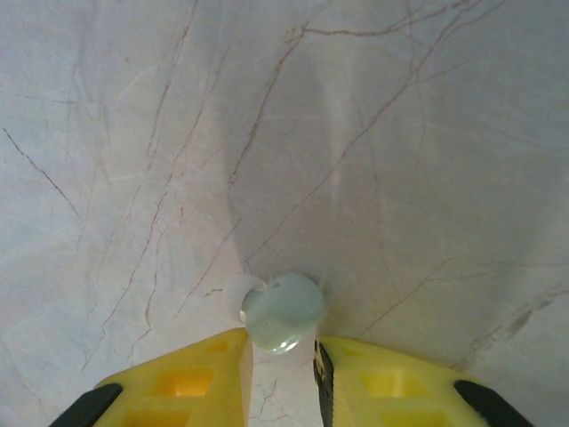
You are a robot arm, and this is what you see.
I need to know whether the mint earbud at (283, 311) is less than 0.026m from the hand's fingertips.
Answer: yes
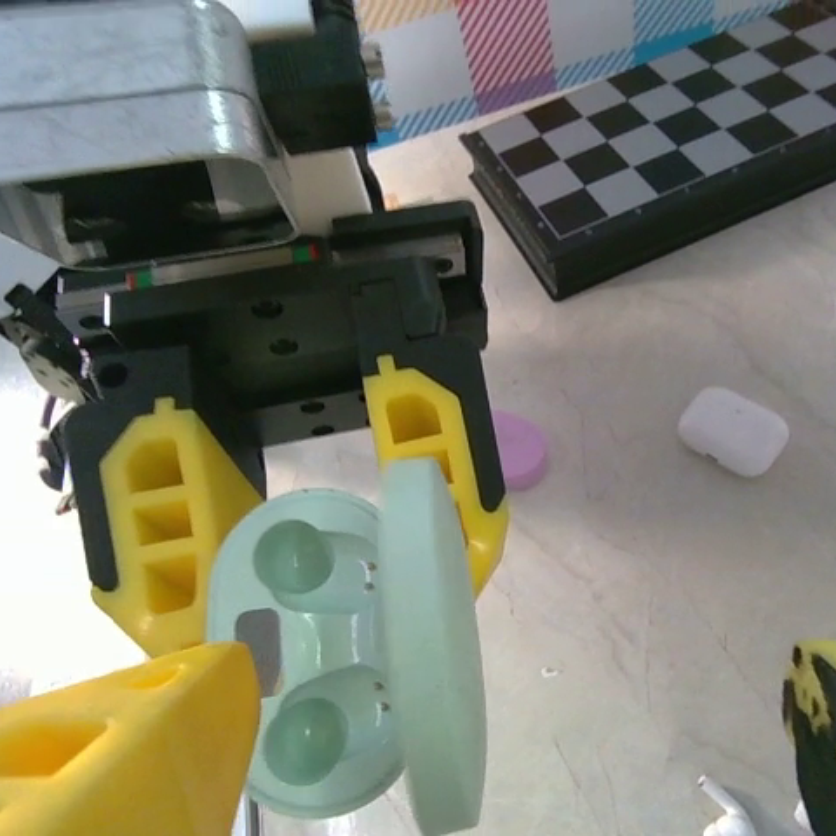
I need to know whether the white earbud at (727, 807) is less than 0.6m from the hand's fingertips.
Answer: yes
